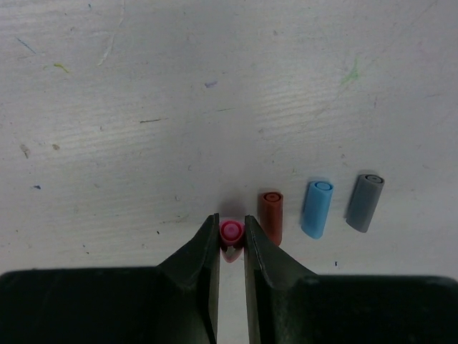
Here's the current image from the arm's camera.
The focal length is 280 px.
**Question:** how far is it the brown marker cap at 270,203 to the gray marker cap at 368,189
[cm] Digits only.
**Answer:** 5

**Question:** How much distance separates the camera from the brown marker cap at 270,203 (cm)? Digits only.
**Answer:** 15

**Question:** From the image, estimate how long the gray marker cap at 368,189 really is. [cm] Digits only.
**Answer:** 3

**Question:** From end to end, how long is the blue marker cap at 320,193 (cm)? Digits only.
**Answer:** 3

